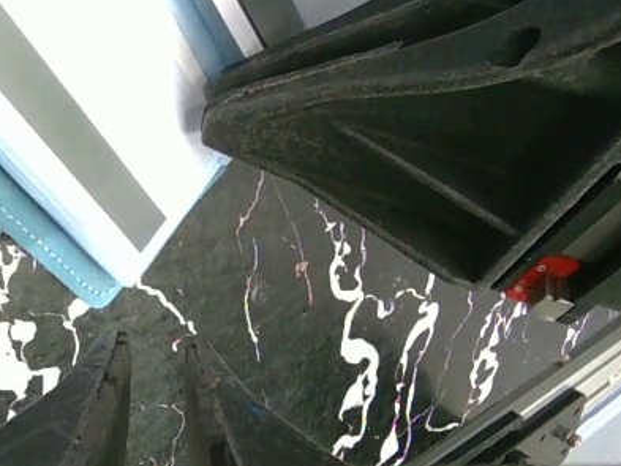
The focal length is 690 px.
point (549, 185) camera distance - 15.3cm
point (152, 165) camera distance - 17.8cm
the striped credit card at (46, 90) camera distance - 14.8cm
point (35, 146) camera distance - 15.0cm
point (255, 454) camera distance - 8.2cm
